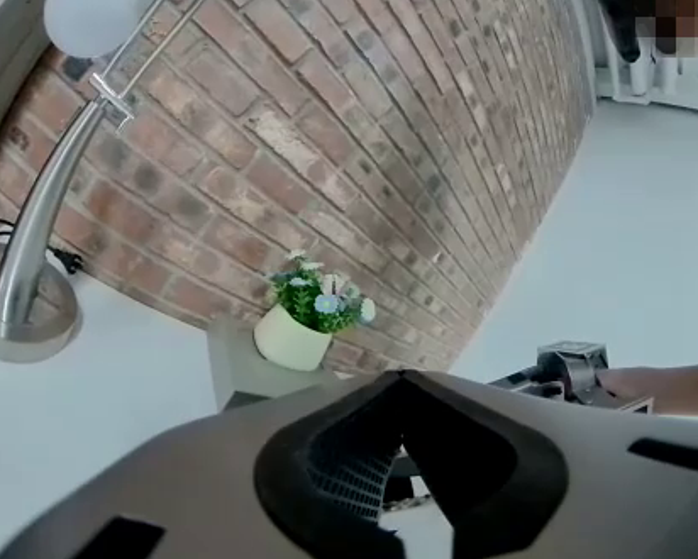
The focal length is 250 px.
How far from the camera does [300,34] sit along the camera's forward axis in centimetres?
30.2

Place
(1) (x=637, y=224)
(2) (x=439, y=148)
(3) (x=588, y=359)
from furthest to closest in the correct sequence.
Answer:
(1) (x=637, y=224) → (2) (x=439, y=148) → (3) (x=588, y=359)

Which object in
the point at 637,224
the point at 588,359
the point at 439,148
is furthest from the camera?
the point at 637,224

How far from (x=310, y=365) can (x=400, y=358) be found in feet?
1.376

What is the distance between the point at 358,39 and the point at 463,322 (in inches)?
37.00

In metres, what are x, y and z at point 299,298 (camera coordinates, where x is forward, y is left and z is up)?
(0.420, 0.081, -0.032)

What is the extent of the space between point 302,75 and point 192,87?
0.167 m

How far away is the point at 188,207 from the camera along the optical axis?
358 mm

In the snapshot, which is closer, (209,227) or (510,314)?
(209,227)

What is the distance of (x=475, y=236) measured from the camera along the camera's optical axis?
2.406 ft

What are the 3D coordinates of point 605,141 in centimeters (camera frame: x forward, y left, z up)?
(83.7, -138.1, 74.1)

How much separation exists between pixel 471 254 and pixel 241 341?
0.694 metres

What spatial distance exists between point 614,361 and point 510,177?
788mm

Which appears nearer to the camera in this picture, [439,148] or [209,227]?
[209,227]

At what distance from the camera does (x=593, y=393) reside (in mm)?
160

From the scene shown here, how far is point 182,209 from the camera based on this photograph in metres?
0.355

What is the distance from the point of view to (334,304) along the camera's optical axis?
409mm

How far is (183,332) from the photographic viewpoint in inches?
15.87

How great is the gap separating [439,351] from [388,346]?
297mm

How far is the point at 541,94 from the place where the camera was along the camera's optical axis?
0.616 metres

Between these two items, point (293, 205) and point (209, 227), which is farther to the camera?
point (293, 205)

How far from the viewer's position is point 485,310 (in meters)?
0.992

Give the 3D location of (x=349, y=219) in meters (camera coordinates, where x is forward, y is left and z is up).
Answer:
(0.497, 0.000, 0.118)
